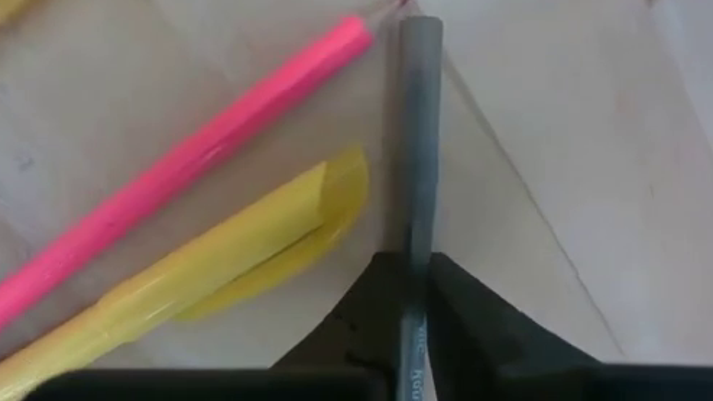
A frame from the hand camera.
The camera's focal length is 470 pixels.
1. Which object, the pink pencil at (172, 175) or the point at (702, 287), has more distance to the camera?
point at (702, 287)
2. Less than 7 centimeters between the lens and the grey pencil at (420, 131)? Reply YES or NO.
NO
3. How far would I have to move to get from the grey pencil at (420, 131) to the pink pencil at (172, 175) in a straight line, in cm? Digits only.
4.7
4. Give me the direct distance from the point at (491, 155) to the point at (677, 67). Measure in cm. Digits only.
4.6
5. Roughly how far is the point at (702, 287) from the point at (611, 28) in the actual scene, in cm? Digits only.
7.0
